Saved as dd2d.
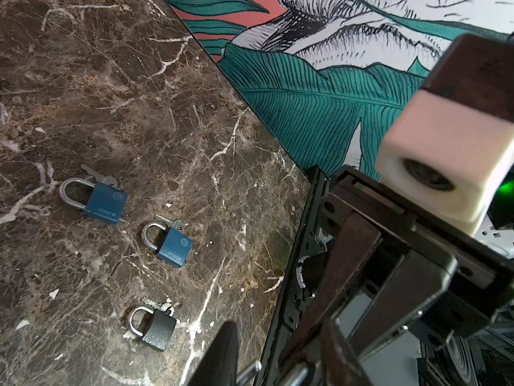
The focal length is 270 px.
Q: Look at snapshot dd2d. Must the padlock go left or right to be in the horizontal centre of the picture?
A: Right.
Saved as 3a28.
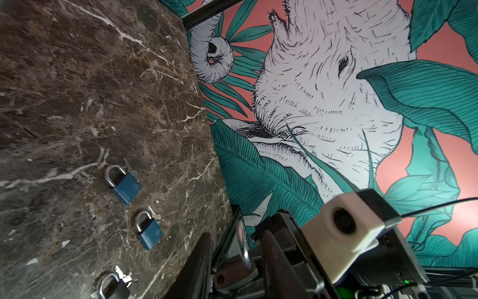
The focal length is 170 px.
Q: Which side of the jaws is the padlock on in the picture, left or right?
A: Left.
